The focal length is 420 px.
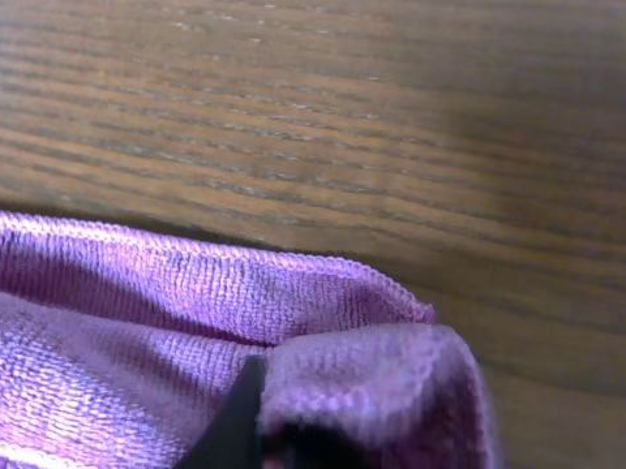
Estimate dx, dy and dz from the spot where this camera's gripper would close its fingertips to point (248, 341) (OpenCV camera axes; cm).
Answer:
(-0.8, -0.5, 1.9)

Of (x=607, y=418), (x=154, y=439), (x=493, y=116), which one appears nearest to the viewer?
(x=154, y=439)

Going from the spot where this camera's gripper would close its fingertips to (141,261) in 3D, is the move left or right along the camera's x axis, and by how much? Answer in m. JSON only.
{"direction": "left", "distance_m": 0.040}

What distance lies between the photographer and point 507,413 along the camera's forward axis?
0.379 ft

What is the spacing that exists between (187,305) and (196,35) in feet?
0.31

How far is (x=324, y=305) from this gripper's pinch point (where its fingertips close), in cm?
2.8

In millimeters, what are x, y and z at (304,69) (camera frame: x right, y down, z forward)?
(-3, -55, 140)

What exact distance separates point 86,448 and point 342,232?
85mm

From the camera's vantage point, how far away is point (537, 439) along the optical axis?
114mm

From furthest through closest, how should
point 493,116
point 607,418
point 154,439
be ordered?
point 493,116, point 607,418, point 154,439

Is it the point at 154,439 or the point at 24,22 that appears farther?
the point at 24,22

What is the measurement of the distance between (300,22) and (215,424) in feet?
0.42

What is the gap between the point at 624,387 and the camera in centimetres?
11.8

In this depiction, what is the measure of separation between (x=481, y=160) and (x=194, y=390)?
4.13 inches

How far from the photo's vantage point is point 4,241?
0.386 ft

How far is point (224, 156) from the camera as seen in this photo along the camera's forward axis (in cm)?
13.2

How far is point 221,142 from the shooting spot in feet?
0.44

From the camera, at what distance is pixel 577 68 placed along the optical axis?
0.460 feet

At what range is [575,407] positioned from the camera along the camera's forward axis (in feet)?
0.38

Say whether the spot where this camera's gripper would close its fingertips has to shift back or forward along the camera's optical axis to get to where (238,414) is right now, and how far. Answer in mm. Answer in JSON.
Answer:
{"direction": "back", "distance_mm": 24}

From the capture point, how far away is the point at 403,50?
0.465ft

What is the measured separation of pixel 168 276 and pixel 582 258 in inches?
4.58

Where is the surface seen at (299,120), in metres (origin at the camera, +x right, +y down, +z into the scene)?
(-0.005, -0.036, 0.135)

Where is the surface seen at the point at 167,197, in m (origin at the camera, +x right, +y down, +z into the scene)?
(-0.046, -0.012, 0.128)

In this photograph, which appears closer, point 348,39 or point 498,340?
point 498,340

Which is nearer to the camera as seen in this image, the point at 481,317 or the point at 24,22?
the point at 481,317
